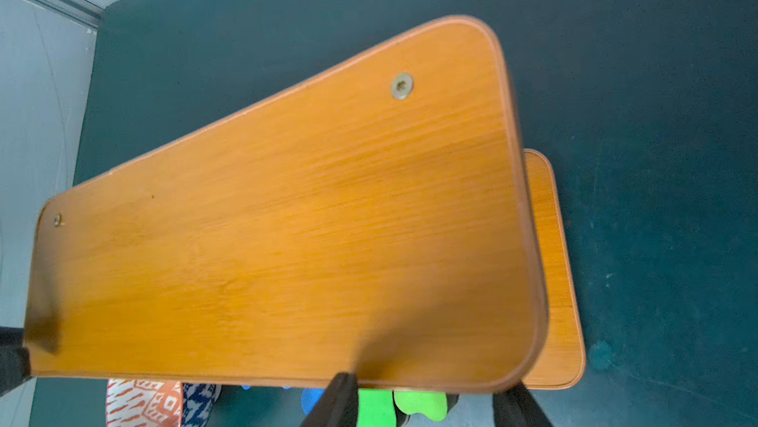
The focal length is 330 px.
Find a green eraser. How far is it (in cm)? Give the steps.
Location: (427, 403)
Opposite edges: (396, 405), (447, 407)
Apparent span = √((447 − 396)² + (407 − 405)²) = 51 px
True span ≈ 3.2 cm
Distance from the camera = focal length × true span / apparent span = 330 × 3.2 / 51 = 20.7 cm
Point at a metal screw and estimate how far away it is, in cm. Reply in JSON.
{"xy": [404, 81], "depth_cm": 11.1}
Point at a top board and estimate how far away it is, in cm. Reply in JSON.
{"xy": [318, 240], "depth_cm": 11.7}
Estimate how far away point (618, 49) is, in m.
0.21
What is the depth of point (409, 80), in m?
0.11
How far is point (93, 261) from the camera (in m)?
0.18
